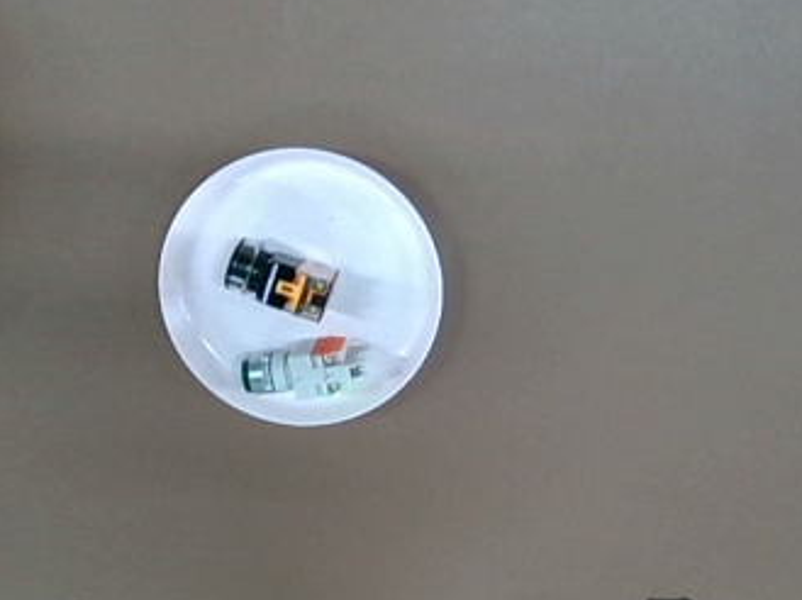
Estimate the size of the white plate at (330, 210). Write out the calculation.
True size ≈ 18.3 cm
Edges: (159, 287), (442, 287)
Size in the image = 442 - 159 = 283 px
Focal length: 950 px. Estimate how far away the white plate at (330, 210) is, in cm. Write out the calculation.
Depth = focal length · true size / size in the image = 950 · 18.3 / 283 = 61.4 cm
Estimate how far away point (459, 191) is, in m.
0.61
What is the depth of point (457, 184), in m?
0.61
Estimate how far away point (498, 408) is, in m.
0.64
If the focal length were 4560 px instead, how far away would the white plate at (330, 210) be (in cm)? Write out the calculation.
Depth = focal length · true size / size in the image = 4560 · 18.3 / 283 = 294.9 cm
